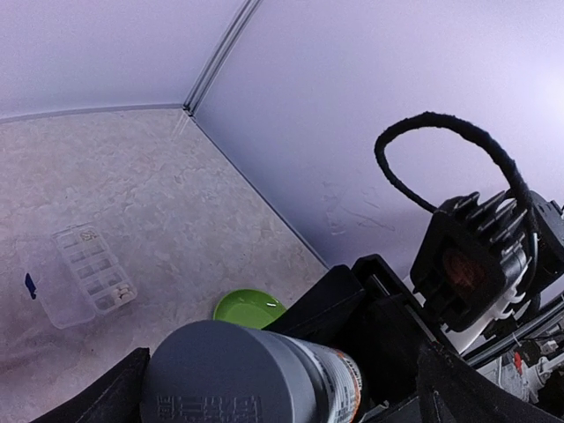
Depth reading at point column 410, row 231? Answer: 645 mm
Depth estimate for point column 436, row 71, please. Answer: 531 mm
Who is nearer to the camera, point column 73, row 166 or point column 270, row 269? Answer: Point column 73, row 166
